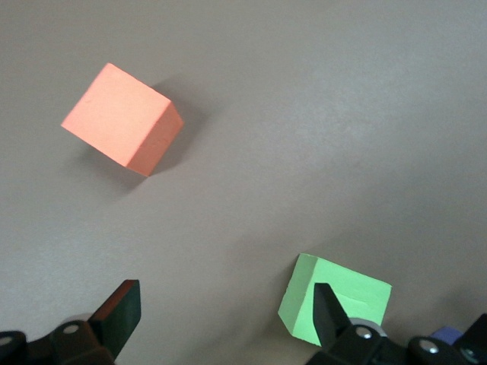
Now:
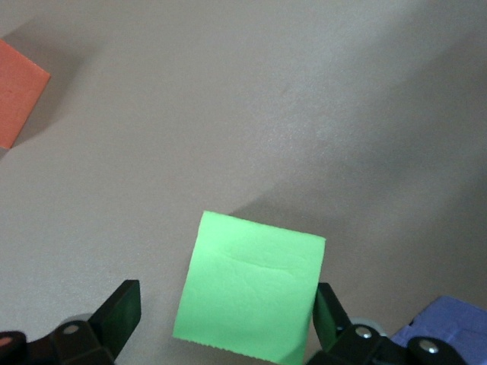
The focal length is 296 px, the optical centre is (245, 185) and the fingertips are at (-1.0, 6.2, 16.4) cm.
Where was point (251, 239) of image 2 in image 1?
[346, 280]
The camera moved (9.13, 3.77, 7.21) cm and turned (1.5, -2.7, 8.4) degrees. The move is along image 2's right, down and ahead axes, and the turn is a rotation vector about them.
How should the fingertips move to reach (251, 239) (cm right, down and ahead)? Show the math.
Same point in image 1: (346, 280)
Lens distortion: small
Corrected for the turn = (346, 280) rotated by (-1.5, 2.7, -8.4) degrees = (377, 273)
Shift in x = 377 - 251 = 126 px
Pixels from centre = 377 - 245 = 132 px
Depth = (focal length * move right - pixels from centre * move ahead) / shift = (296 * 9.13 - 132 * 7.21) / 126 = (2702.48 - 951.72) / 126 = 1750.76 / 126 = 13.9 cm
Right of the camera = (x - centre x) * depth / focal length = (251 - 245) * 13.9 / 296 = 0.3 cm
Down from the camera = (y - centre y) * depth / focal length = (239 - 185) * 13.9 / 296 = 2.5 cm
From the fingertips = (right, down, depth) - fingertips = (0.3, 2.5, 13.9) - (-1.0, 6.2, 16.4) = (1.3, -3.7, -2.5) cm
Would closing now pinch that exact spot? no
